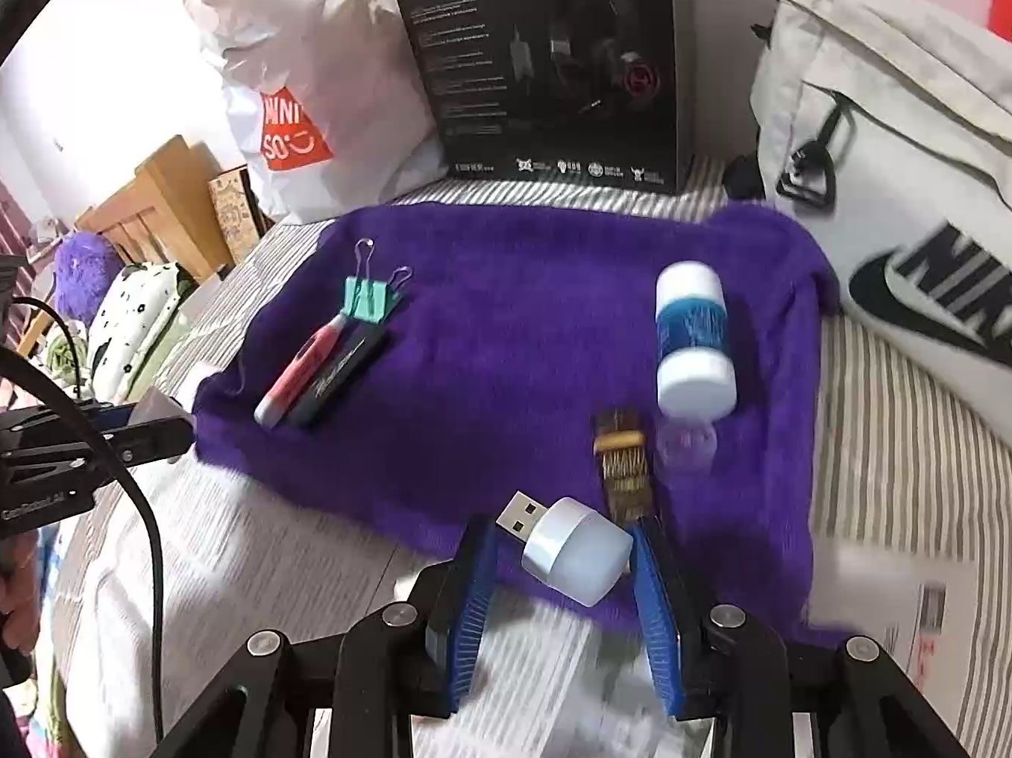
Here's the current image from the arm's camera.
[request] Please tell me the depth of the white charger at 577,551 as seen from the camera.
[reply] 4.3 inches
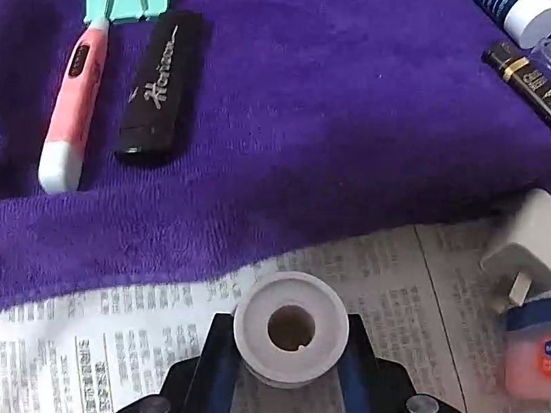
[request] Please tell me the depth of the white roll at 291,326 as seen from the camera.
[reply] 4.2 inches
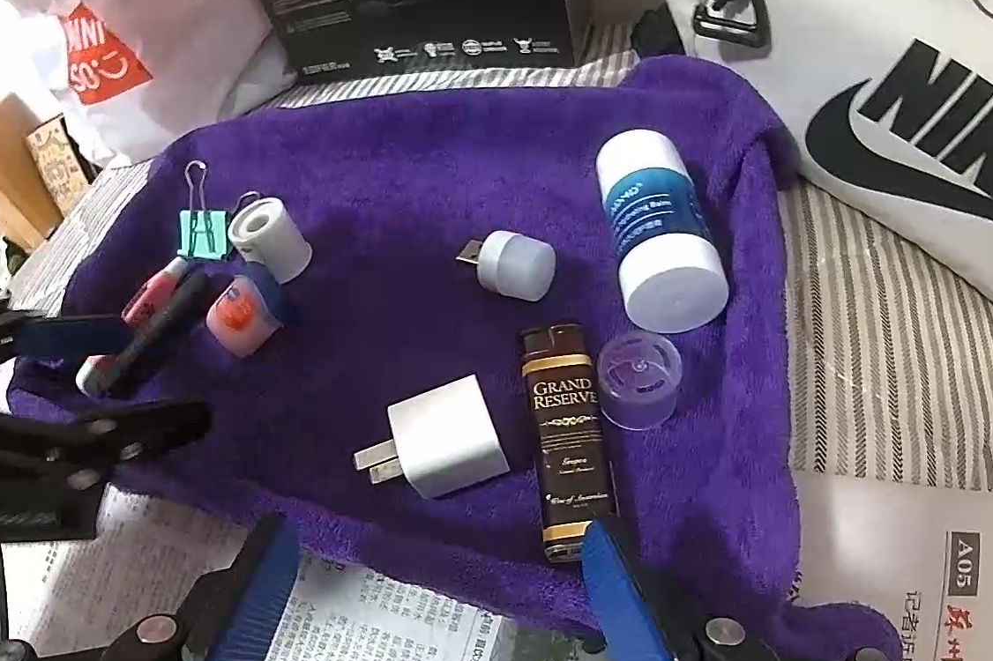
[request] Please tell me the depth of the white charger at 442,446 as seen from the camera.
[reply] 6.0 inches
